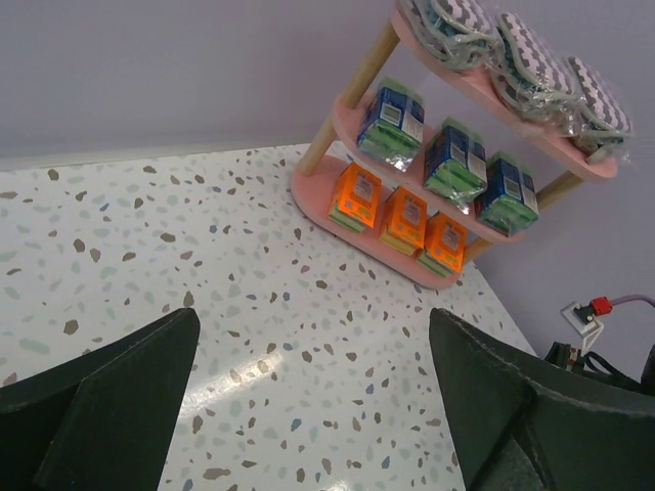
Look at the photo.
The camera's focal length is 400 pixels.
[request] What distance is the point at x=515, y=161 from the camera at?
[reply] 0.67 m
[request] Depth to the point at x=465, y=374, please.
[reply] 0.11 m
[request] Which is closer to where the photo was taken from, the point at x=492, y=171 or the point at x=546, y=365?
[reply] the point at x=546, y=365
[request] Tell me the distance from the camera to the point at x=605, y=157.
[reply] 0.54 m
[request] distance from camera to the point at x=69, y=249?
[reply] 0.51 m
[request] Now find how far the point at x=492, y=171 is from the point at x=69, y=249.
[reply] 0.63 m
[request] Report the depth value at the point at x=56, y=159.
[reply] 0.57 m
